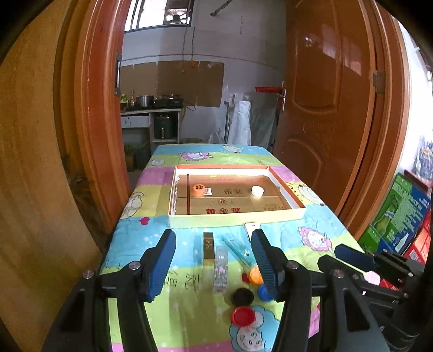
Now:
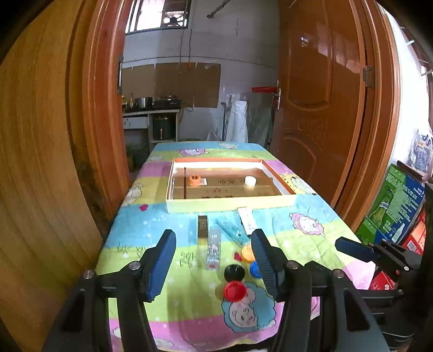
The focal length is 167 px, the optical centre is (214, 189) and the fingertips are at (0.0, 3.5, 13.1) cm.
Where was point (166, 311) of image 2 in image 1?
[173, 337]
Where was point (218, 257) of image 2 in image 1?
[226, 281]
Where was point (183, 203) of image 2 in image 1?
[187, 217]
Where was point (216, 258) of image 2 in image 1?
[223, 282]
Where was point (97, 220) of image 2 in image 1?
[95, 236]
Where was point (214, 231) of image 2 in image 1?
[221, 252]
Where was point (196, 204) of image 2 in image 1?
[201, 218]
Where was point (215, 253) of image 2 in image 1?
[223, 276]
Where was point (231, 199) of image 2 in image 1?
[238, 213]
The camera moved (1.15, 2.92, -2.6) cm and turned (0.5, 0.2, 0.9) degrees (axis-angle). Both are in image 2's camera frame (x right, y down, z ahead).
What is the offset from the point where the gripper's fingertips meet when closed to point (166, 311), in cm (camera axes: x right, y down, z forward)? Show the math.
Same point in image 1: (173, 337)
Lens distortion: too large to triangulate
Depth ≈ 16.3 cm
Right of the camera ≈ -6.1 cm
Down from the camera ≈ 15.4 cm
From the fingertips = (right, down, depth) − fingertips = (-6.1, 15.4, 16.3) − (0.0, 3.5, 13.1) = (-6.1, 11.9, 3.2) cm
Is that point where the fingertips would close? no
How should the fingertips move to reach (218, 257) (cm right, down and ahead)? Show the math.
Same point in image 1: (226, 281)
Lens distortion: too large to triangulate
Depth ≈ 22.9 cm
Right of the camera ≈ 0.6 cm
Down from the camera ≈ 10.0 cm
From the fingertips = (right, down, depth) − fingertips = (0.6, 10.0, 22.9) − (0.0, 3.5, 13.1) = (0.6, 6.5, 9.8) cm
Is that point where the fingertips would close? no
